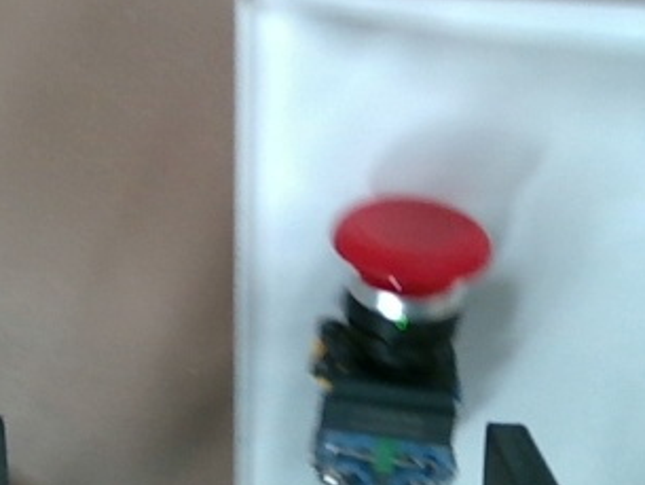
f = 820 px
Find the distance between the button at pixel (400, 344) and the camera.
212 mm

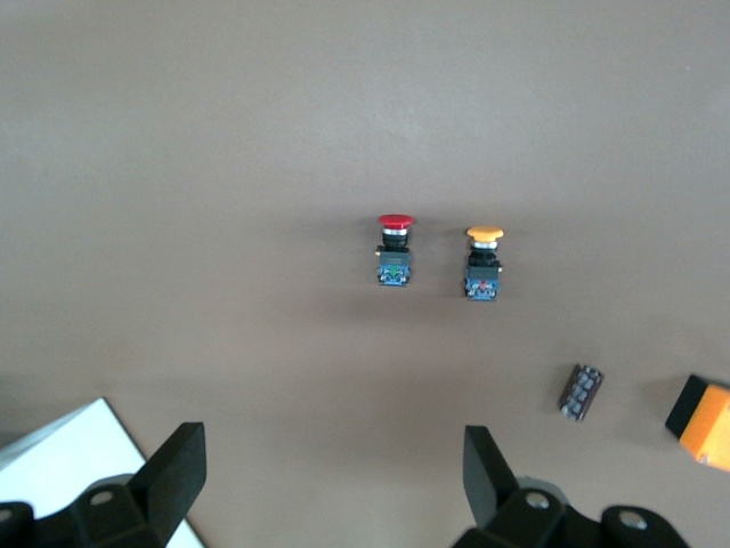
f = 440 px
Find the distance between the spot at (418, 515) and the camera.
611 mm

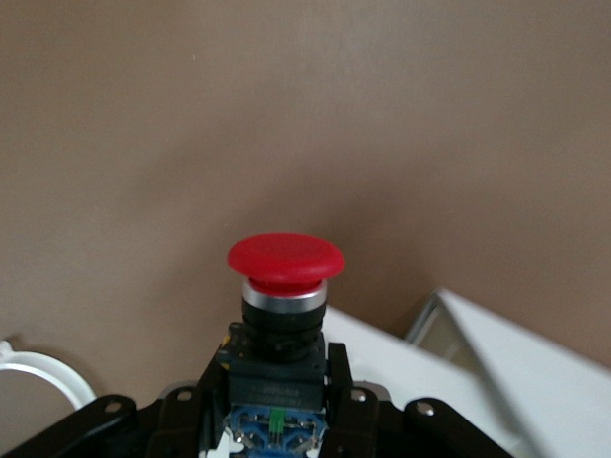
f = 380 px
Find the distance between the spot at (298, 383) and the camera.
129 mm

